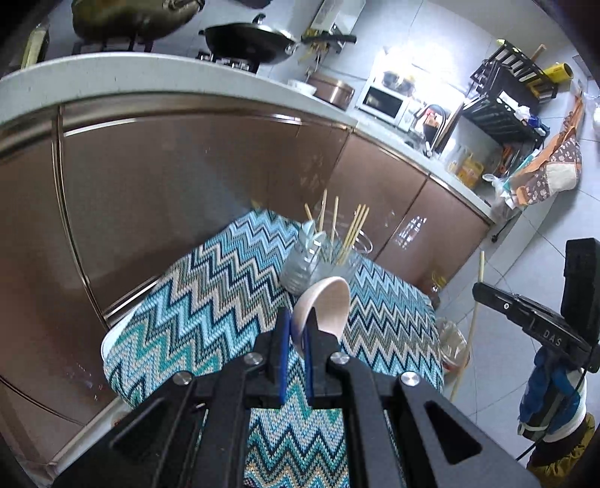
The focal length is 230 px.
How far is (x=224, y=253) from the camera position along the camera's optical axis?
0.458 meters

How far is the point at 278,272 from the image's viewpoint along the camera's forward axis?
48.3cm

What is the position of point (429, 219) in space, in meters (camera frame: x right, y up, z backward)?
(0.686, 0.175, -1.046)

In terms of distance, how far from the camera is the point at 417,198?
1032mm

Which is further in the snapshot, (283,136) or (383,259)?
(383,259)

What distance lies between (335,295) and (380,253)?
1215 millimetres

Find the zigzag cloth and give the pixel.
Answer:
(210, 293)

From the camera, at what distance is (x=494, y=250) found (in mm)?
793

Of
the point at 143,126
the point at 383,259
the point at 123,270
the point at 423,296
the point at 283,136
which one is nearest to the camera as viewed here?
the point at 143,126

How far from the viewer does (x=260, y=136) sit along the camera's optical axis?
0.443m

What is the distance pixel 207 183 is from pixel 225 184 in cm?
5.5

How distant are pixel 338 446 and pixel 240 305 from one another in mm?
281

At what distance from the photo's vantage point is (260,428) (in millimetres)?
235

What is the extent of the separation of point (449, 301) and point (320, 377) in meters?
1.261

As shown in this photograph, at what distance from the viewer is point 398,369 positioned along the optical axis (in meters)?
0.380

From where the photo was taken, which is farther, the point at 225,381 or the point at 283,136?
the point at 283,136

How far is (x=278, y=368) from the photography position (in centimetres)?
7.6

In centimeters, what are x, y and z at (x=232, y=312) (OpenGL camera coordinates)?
(-10.6, -9.9, -36.2)
